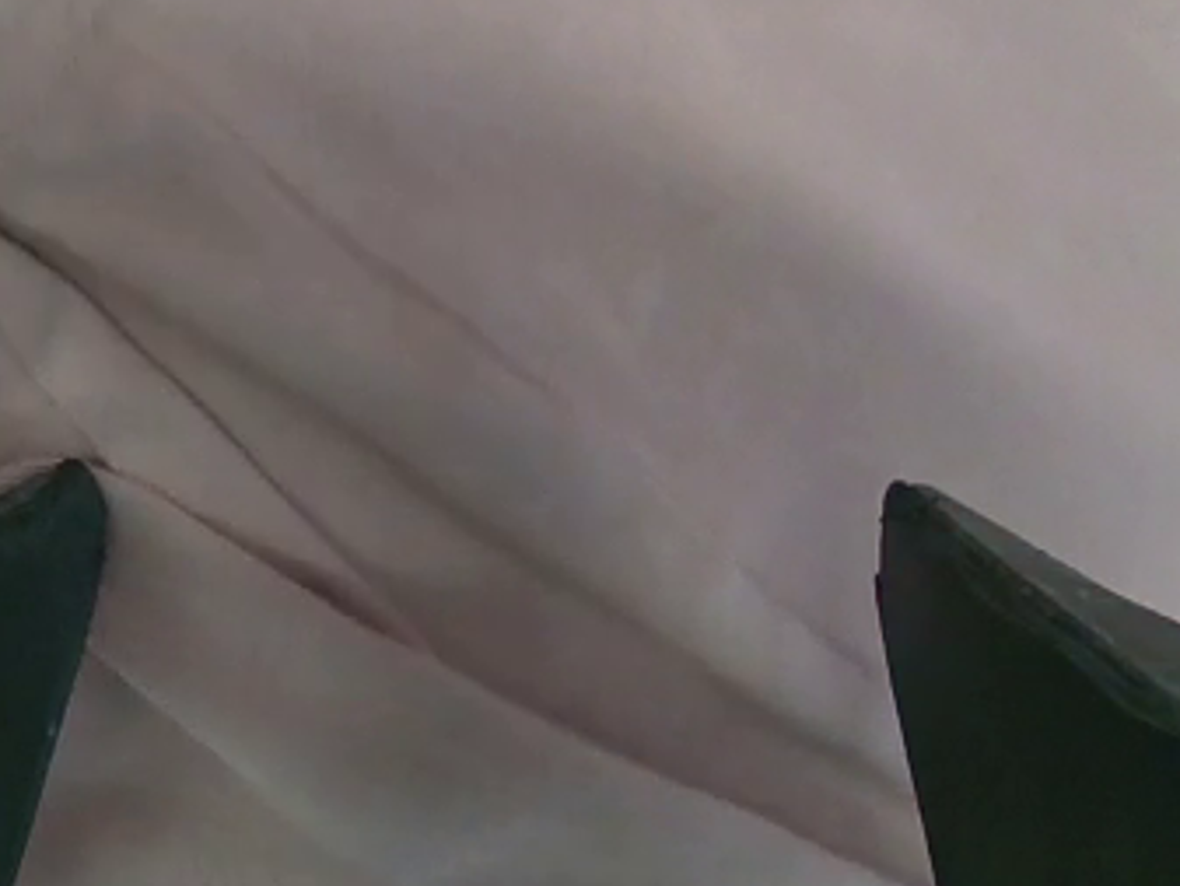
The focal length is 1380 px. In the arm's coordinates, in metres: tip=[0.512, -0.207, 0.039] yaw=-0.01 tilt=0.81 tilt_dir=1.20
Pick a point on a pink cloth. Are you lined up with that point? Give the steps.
Pink cloth: pixel (512, 47)
Spot straight below the gripper: (434, 471)
Error right in the picture ≈ 0.008 m
Error up in the picture ≈ 0.051 m
Picture right, in the arm's axes = (cos(yaw), sin(yaw)) = (cos(-0.01), sin(-0.01)) = (1.000, -0.010)
Picture up, in the arm's axes = (-sin(yaw), cos(yaw)) = (0.010, 1.000)
Move = error right × picture right + error up × picture up = 0.008 × (1.000, -0.010) + 0.051 × (0.010, 1.000) = (0.009, 0.051) m
Target = tip + move = (0.512, -0.207) + (0.009, 0.051) = (0.521, -0.156) m
Distance to move = √(0.009² + 0.051²) = 0.052 m
Lined up (within 0.02 m)? 0.052 ≥ 0.02, so no
